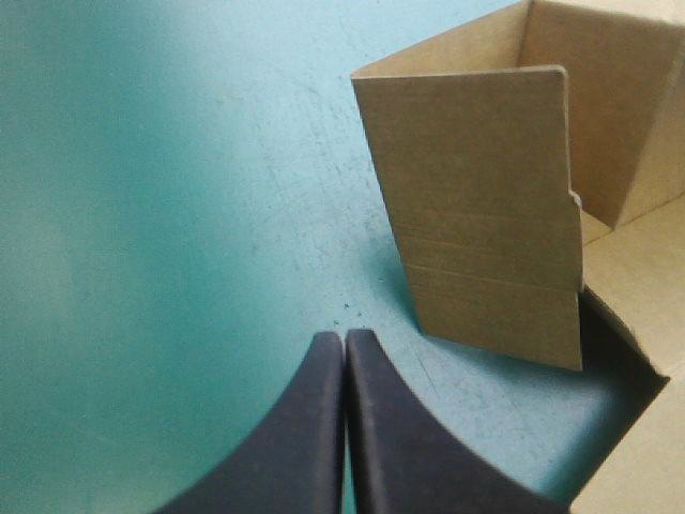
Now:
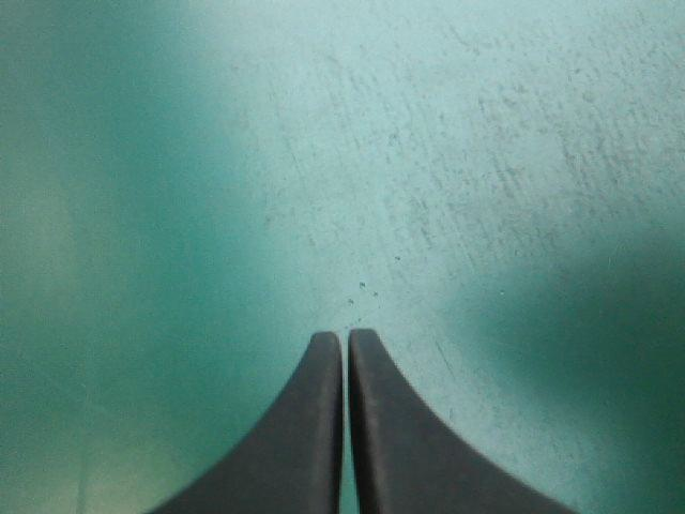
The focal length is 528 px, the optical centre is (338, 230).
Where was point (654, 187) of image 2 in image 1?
hidden
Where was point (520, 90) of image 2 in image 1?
hidden
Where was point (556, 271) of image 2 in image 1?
hidden
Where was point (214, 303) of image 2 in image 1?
[206, 330]
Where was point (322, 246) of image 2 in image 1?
[308, 271]
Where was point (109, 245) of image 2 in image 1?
[104, 278]
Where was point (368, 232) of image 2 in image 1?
[351, 256]
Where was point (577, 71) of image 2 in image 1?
hidden
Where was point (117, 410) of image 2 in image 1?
[116, 437]
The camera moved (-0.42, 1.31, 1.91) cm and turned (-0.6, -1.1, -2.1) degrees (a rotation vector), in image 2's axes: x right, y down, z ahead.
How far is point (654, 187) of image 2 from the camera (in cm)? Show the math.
Same point in image 1: hidden, so can't triangulate
Estimated depth ≈ 36.8 cm
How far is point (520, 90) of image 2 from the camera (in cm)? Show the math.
Same point in image 1: hidden, so can't triangulate
Estimated depth ≈ 39.8 cm
